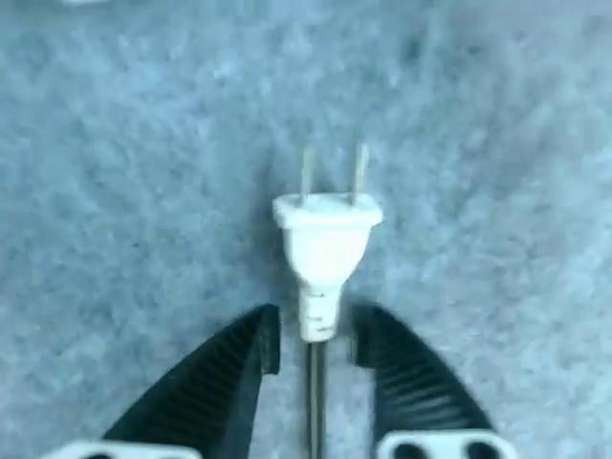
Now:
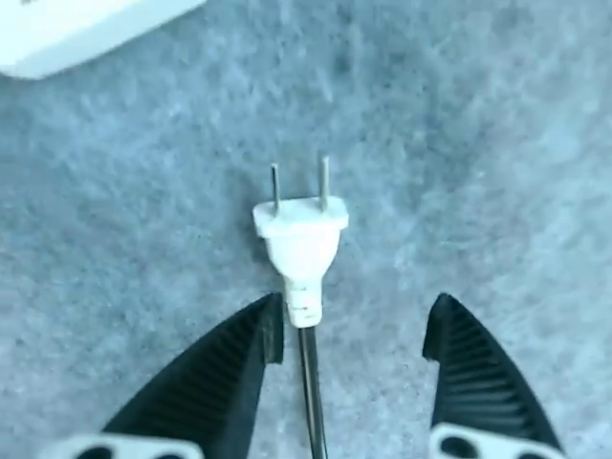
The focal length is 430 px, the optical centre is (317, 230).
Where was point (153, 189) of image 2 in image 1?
[177, 162]
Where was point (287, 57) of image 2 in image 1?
[359, 32]
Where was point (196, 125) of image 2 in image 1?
[242, 95]
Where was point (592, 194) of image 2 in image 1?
out of view
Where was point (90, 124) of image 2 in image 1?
[121, 75]
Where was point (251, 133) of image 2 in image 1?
[305, 112]
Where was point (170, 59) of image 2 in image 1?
[230, 16]
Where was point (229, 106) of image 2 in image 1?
[285, 79]
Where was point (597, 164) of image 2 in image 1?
out of view
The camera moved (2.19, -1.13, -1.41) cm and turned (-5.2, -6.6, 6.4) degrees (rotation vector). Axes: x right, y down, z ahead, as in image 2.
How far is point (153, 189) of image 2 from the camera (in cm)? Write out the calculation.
Same point in image 1: (177, 162)
Lens distortion: small
Corrected for the turn = (177, 162) rotated by (5.2, 6.6, -6.4) degrees = (219, 137)
Disparity in x = 219 - 153 = 66 px
Pixels from centre = 219 - 317 = -98 px
Depth = (focal length * move right - pixels from centre * move ahead) / disparity = (430 * 2.19 - (-98) * (-1.41)) / 66 = (941.7 - 138.18) / 66 = 803.52 / 66 = 12.2 cm
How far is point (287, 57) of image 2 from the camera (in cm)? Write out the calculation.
Same point in image 1: (359, 32)
Lens distortion: small
Corrected for the turn = (359, 32) rotated by (5.2, 6.6, -6.4) degrees = (387, -28)
Disparity in x = 387 - 287 = 100 px
Pixels from centre = 387 - 317 = 70 px
Depth = (focal length * move right - pixels from centre * move ahead) / disparity = (430 * 2.19 - 70 * (-1.41)) / 100 = (941.7 - (-98.7)) / 100 = 1040.4 / 100 = 10.4 cm
